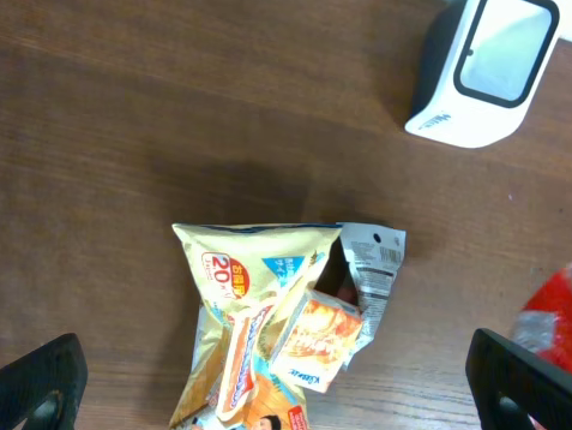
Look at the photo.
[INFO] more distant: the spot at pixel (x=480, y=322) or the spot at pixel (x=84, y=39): The spot at pixel (x=480, y=322)
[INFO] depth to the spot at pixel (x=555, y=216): 42.9 cm
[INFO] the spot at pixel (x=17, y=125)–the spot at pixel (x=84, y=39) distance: 9.1 cm
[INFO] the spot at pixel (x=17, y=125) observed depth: 31.0 cm
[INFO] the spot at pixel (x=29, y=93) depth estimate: 31.3 cm
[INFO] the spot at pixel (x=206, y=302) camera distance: 30.2 cm
